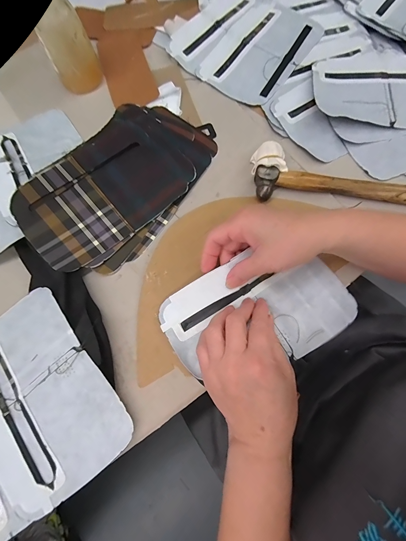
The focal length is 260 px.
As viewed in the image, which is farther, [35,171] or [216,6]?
[216,6]

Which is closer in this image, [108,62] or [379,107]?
[379,107]

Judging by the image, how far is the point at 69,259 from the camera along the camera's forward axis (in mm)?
302

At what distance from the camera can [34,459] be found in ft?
0.84

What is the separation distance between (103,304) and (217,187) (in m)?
0.21

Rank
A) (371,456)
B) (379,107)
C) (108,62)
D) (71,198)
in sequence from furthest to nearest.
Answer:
(108,62) → (379,107) → (71,198) → (371,456)

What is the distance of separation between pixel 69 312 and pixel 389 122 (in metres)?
0.47

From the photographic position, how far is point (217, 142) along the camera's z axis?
374 mm

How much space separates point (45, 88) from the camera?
16.38 inches

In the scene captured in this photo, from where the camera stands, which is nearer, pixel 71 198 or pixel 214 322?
pixel 214 322

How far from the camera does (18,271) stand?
0.32 metres

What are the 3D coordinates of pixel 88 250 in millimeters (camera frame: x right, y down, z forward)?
(-134, -23, 310)

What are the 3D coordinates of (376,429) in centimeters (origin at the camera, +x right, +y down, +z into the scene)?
(14.9, 13.6, 22.6)

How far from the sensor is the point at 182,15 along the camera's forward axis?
1.418ft

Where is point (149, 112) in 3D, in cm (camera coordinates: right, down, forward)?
(-7.7, -22.8, 38.2)

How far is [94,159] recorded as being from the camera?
339 mm

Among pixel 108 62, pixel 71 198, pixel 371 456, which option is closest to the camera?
pixel 371 456

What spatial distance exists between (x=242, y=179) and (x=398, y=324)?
0.35 meters

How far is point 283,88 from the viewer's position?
388 mm

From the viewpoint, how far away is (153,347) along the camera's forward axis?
0.29 metres

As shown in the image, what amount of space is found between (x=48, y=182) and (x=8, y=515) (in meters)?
0.34

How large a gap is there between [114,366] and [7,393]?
11.2 cm

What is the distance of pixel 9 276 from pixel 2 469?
197mm
